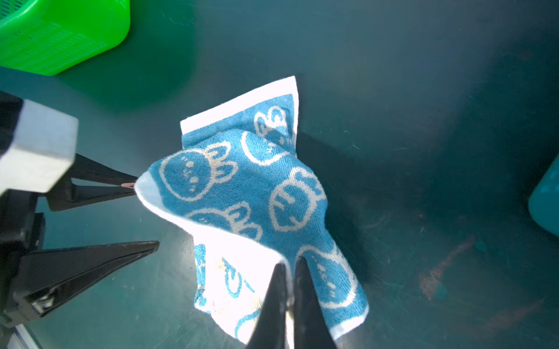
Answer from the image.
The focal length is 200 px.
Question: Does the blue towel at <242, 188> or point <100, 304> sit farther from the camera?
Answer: Point <100, 304>

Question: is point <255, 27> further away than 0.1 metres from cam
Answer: Yes

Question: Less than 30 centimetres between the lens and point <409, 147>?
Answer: Yes

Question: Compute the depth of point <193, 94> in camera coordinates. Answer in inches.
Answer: 9.6 inches

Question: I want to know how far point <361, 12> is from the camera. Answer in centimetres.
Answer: 19.7 centimetres

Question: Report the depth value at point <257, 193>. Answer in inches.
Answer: 6.3 inches

